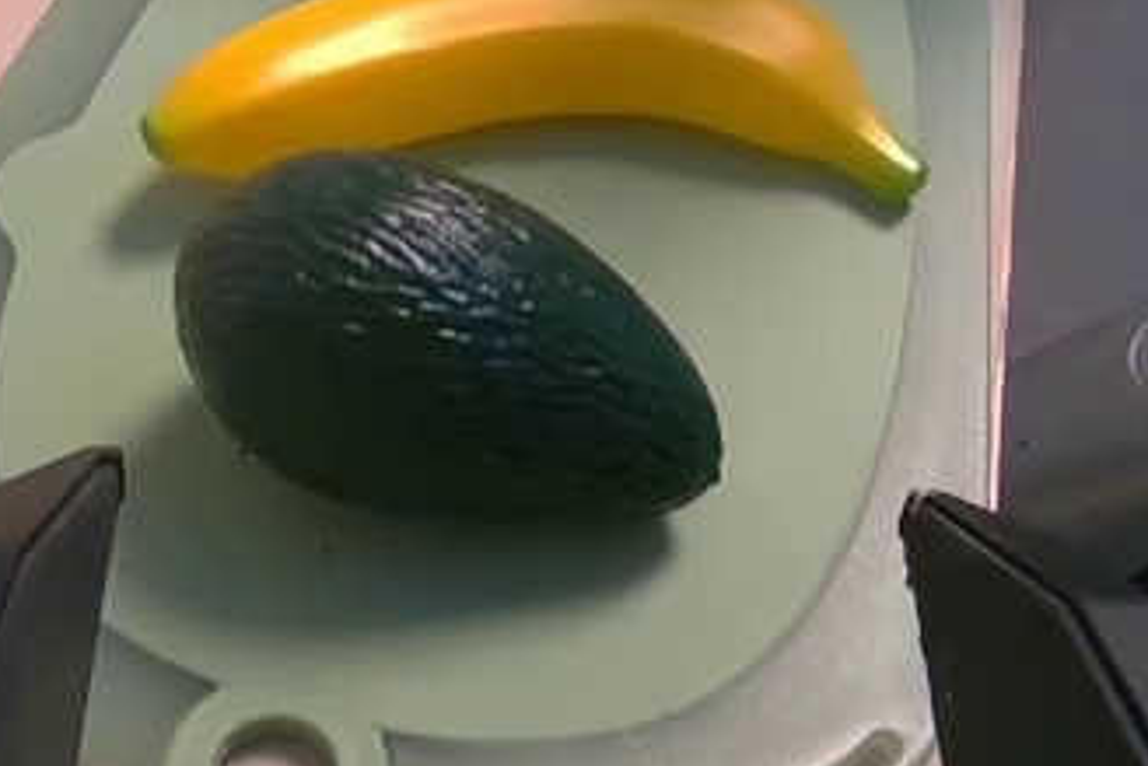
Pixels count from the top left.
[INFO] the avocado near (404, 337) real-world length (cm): 8.3
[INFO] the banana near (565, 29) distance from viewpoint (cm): 28.6
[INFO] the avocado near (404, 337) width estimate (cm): 5.4
